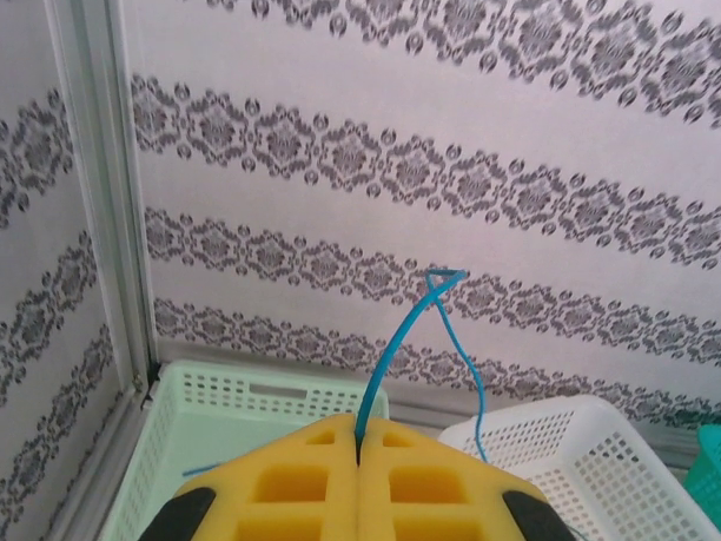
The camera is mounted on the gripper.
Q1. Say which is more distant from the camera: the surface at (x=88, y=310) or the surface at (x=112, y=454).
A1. the surface at (x=112, y=454)

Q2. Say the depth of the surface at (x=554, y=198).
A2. roughly 17.3 in

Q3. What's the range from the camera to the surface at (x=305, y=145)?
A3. roughly 16.4 in

